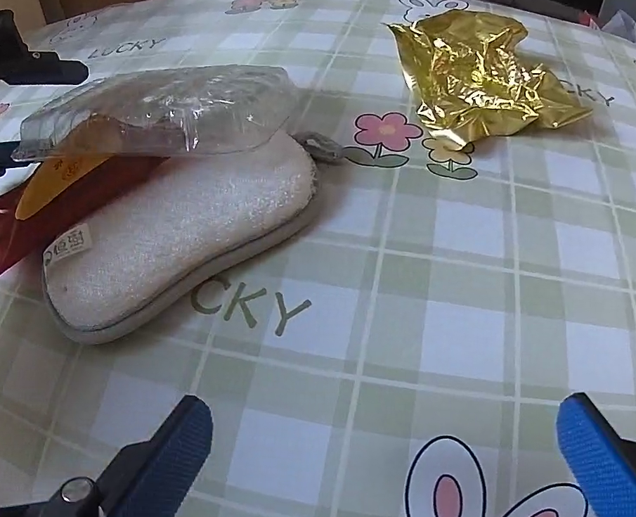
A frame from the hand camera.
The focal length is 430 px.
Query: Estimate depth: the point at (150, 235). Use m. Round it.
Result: The point at (150, 235) sits about 0.19 metres away.
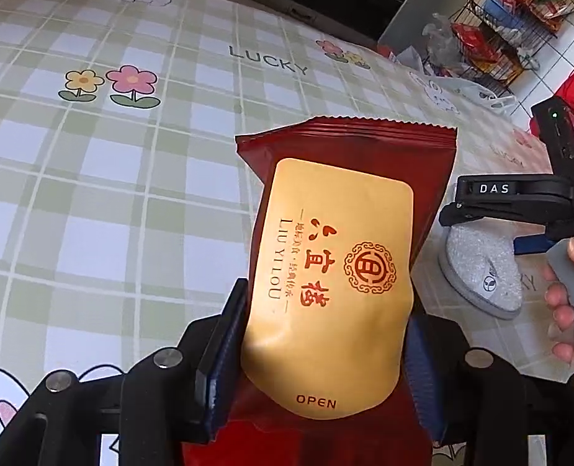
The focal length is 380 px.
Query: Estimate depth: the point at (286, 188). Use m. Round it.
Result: The point at (286, 188) sits about 0.11 metres away.
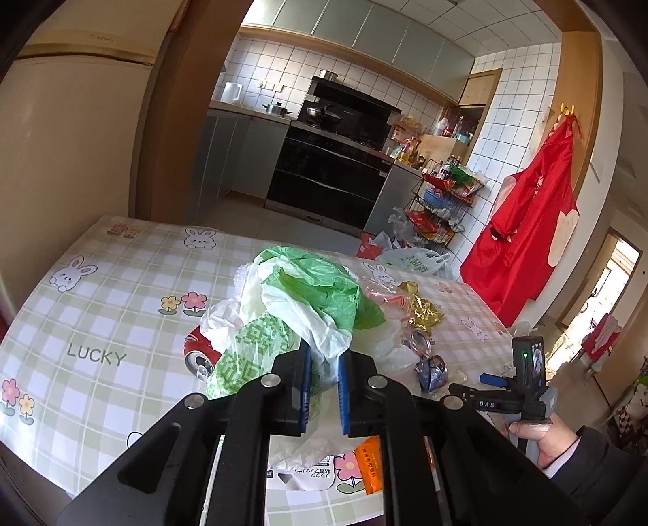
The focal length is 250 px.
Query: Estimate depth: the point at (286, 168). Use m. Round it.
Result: The point at (286, 168) sits about 1.94 metres away.
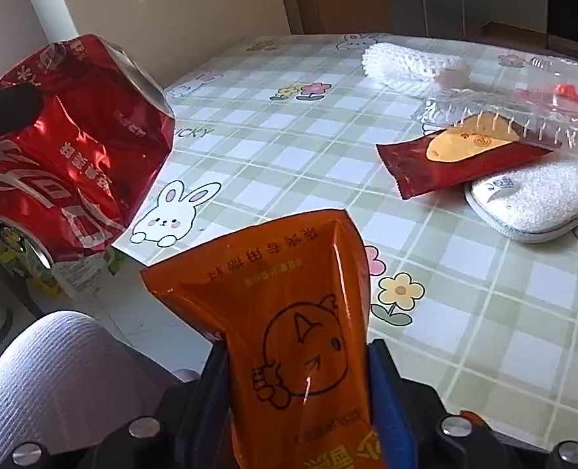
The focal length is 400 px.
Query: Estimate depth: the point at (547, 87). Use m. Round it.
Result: The point at (547, 87) sits about 0.40 metres away.
